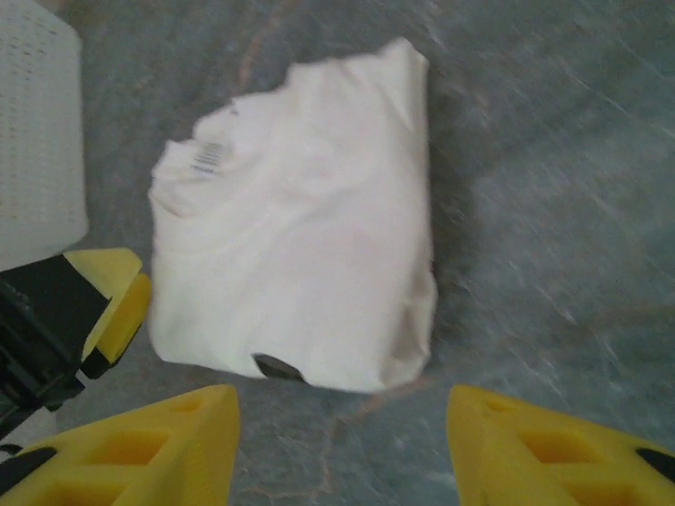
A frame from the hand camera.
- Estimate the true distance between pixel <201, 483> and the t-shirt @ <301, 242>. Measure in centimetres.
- 14.4 cm
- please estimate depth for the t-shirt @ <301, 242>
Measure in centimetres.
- 20.9 cm
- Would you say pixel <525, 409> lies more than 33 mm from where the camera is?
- yep
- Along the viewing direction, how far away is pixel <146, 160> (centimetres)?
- 40.8 cm
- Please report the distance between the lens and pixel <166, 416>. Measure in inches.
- 2.9 in
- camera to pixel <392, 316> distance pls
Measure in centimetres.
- 18.8 cm
